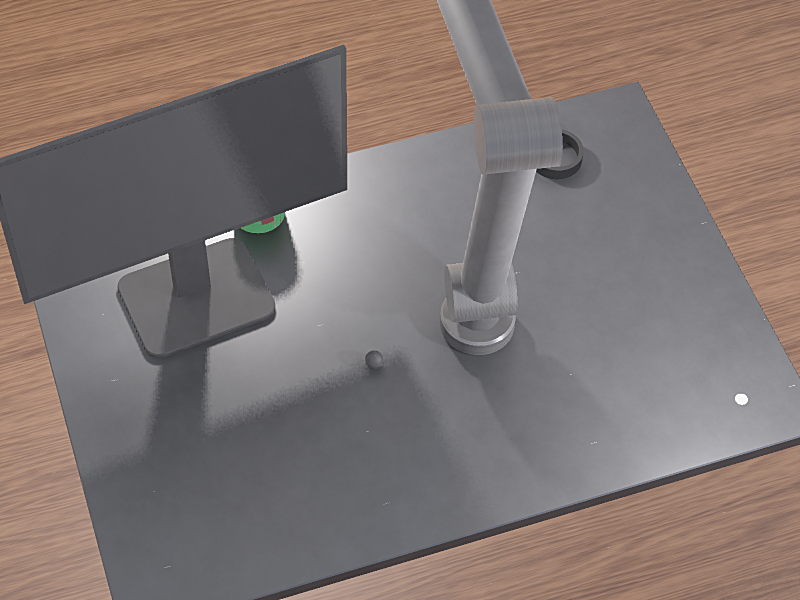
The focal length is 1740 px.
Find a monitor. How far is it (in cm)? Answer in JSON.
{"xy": [179, 198], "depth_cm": 256.0}
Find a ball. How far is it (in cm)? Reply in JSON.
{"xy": [374, 359], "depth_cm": 269.4}
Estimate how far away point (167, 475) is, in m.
2.604
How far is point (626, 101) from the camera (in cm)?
303.8
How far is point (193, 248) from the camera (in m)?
2.688
